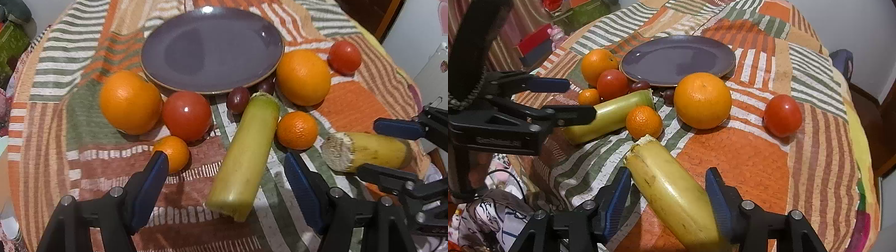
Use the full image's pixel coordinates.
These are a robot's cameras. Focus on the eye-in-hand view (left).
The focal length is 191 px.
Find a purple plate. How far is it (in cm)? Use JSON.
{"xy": [177, 78], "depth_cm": 20.9}
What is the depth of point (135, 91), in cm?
15.3
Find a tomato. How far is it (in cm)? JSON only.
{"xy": [187, 115], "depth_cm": 15.6}
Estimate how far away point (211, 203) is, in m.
0.115
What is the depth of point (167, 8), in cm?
30.0
